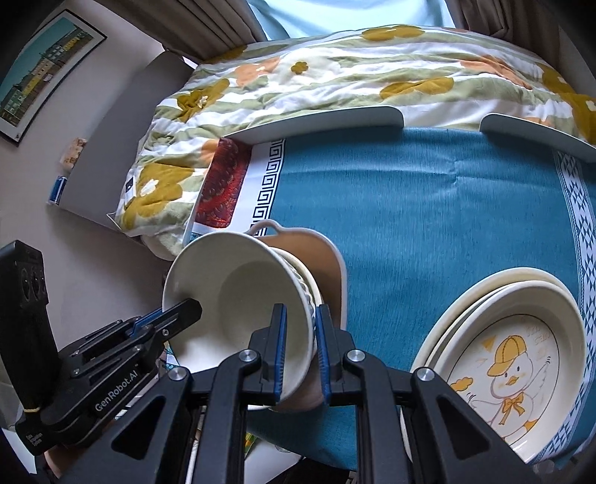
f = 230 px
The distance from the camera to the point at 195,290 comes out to 0.163 m.
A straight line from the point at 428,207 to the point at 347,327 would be 0.145 m long.
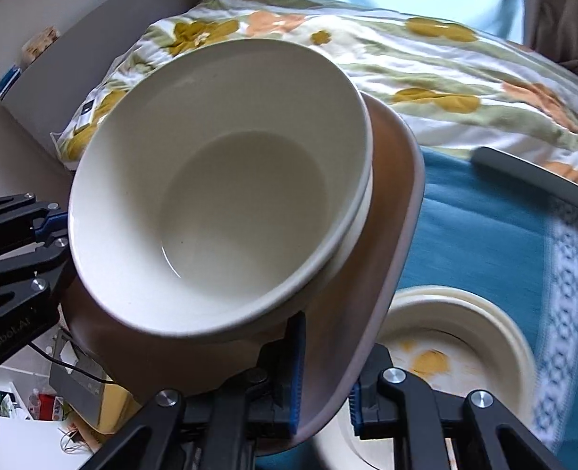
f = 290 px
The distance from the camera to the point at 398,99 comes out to 0.626 m.
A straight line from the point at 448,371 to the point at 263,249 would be 0.188 m long.
